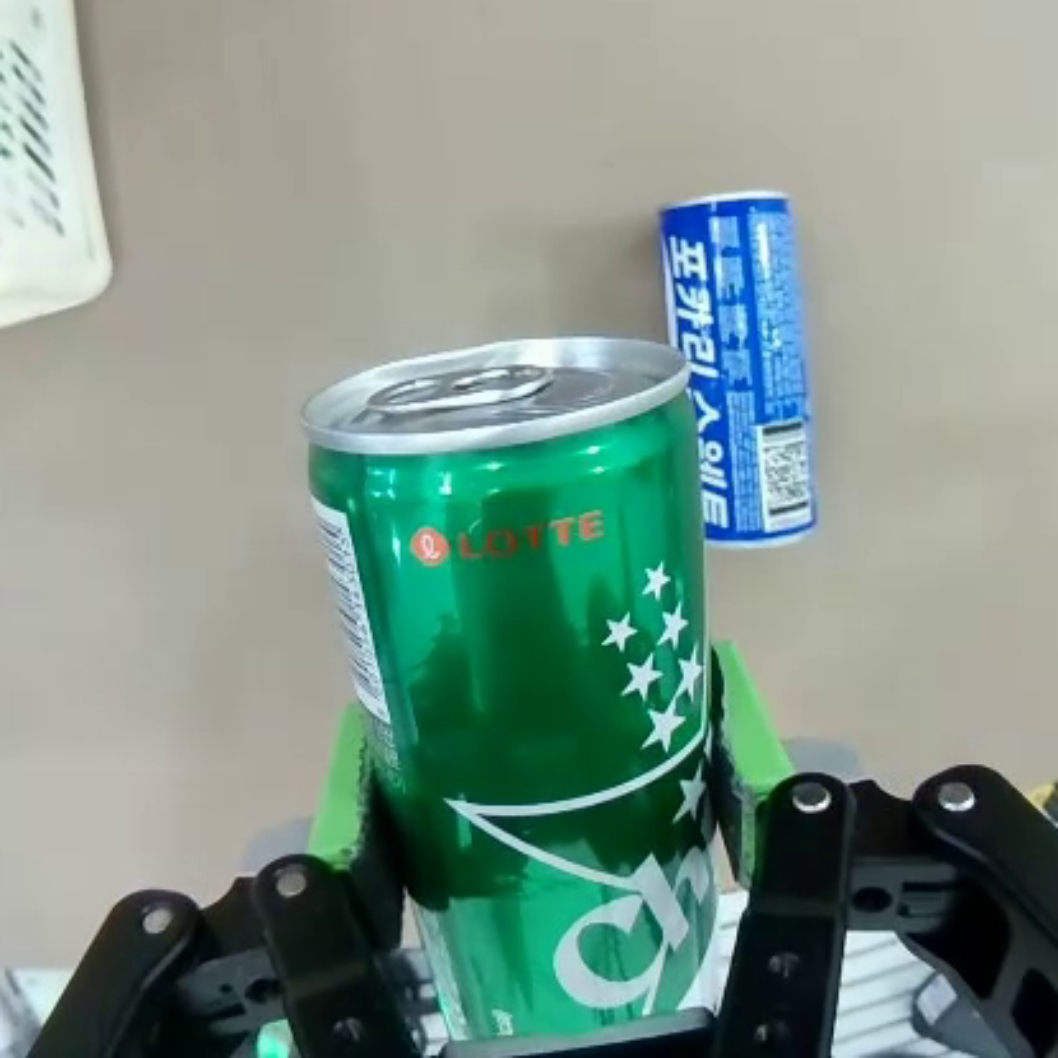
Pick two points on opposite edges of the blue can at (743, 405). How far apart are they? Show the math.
Physical size ≈ 13.0 cm
Endpoints: (724, 194), (756, 544)
Size in pixels = √((756 - 724)² + (544 - 194)²) = 351 px
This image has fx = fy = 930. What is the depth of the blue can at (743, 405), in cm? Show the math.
Distance from the camera = focal length × physical size / size in pixels = 930 × 13.0 / 351 = 34.4 cm
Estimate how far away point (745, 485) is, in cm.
33.4
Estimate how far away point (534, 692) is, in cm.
10.4
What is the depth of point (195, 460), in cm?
38.7
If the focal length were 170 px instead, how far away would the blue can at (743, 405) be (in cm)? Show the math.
Distance from the camera = focal length × physical size / size in pixels = 170 × 13.0 / 351 = 6.3 cm
